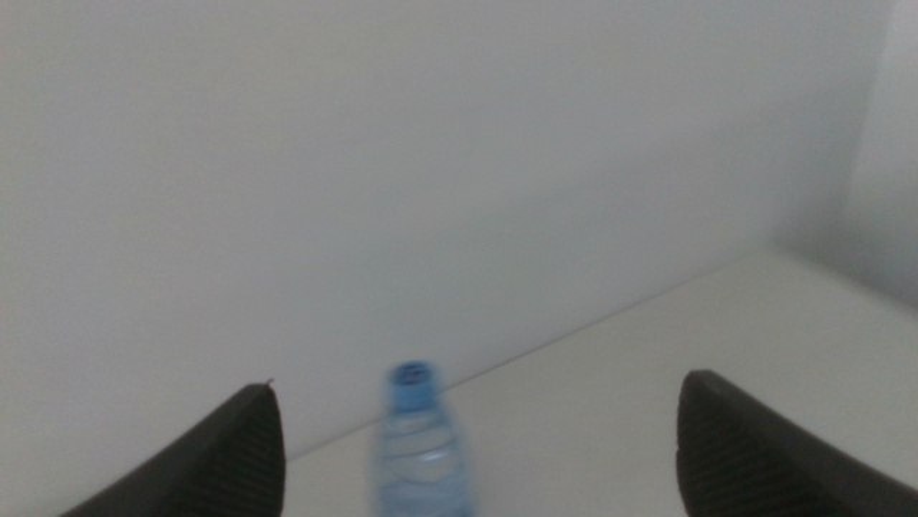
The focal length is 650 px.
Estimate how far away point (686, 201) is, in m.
0.689
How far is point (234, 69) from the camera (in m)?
0.408
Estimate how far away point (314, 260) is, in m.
0.499
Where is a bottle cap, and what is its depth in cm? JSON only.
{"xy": [412, 382], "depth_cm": 38.2}
